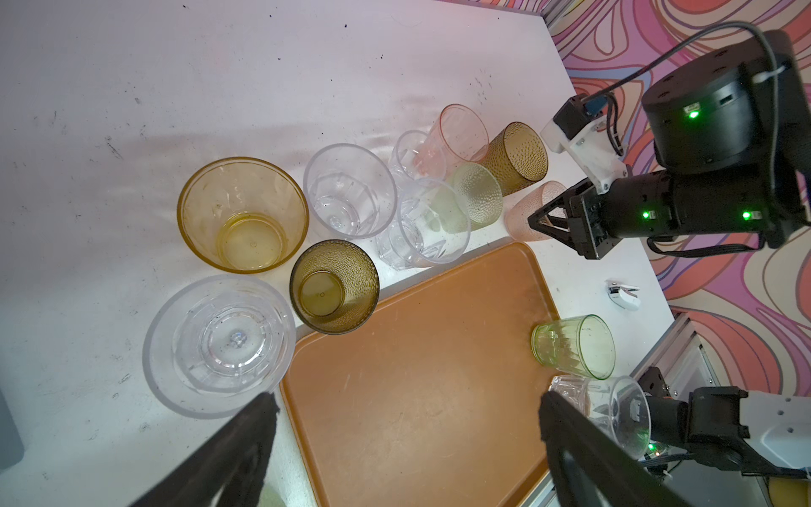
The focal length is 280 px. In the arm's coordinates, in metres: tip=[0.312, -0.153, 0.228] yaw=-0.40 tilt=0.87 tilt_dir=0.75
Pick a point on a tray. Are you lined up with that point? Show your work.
Tray: pixel (412, 396)
Going straight down, the gripper lands at: (309, 369)
Offset right in the picture ~ 0.112 m
Offset up in the picture ~ -0.031 m
Picture right, in the arm's axes = (cos(yaw), sin(yaw)) = (cos(-0.40), sin(-0.40)) = (0.921, -0.389)
Picture up, in the arm's axes = (-sin(yaw), cos(yaw)) = (0.389, 0.921)
Move = offset right * picture right + offset up * picture up = 0.112 * (0.921, -0.389) + (-0.031) * (0.389, 0.921) = (0.091, -0.072) m
Goal = tip + move = (0.312, -0.153) + (0.091, -0.072) = (0.403, -0.225) m
Length of the move = sqrt(0.091**2 + (-0.072)**2) = 0.116 m
Lined up (within 0.02 m)? 0.116 >= 0.02, so no
